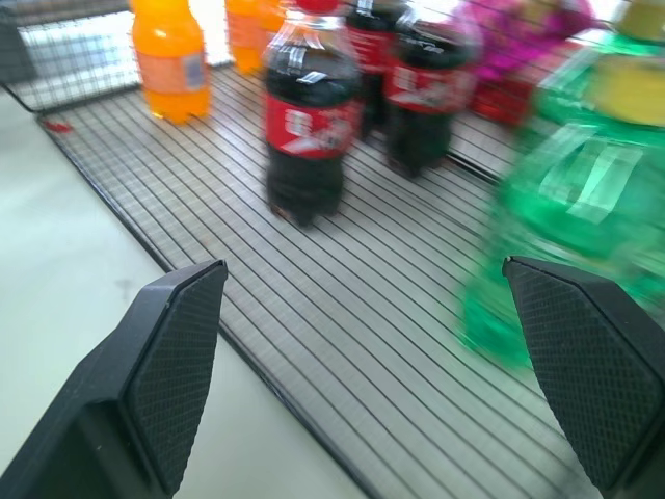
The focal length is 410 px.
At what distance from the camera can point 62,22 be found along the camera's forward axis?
16.88 inches

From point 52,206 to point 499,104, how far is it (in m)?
0.41

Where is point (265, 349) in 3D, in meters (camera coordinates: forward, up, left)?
(0.233, -0.057, 0.036)

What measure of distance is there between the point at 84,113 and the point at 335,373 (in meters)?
0.35

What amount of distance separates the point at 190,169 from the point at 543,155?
271 mm

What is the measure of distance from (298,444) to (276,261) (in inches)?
4.78

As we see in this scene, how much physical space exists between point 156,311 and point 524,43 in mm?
453

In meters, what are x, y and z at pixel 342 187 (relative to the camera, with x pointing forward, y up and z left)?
(0.287, 0.042, -0.009)

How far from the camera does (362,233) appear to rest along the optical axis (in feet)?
1.01

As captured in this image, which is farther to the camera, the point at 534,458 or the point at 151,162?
the point at 151,162

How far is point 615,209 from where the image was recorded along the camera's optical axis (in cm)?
15.2

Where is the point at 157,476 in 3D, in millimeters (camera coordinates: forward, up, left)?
(64, -36, 27)

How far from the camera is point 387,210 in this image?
0.33 m

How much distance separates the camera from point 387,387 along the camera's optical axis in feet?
0.73

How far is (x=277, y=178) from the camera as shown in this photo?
10.70 inches

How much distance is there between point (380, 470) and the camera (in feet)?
0.63

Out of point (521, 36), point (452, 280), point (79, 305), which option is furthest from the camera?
point (521, 36)

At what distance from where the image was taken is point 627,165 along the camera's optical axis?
148mm

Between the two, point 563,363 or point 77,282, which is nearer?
point 563,363

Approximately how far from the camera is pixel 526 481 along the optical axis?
19.5 centimetres

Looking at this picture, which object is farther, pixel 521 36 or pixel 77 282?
pixel 521 36

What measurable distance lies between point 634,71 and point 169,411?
0.17m

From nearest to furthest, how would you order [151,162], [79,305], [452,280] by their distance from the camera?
[79,305], [452,280], [151,162]
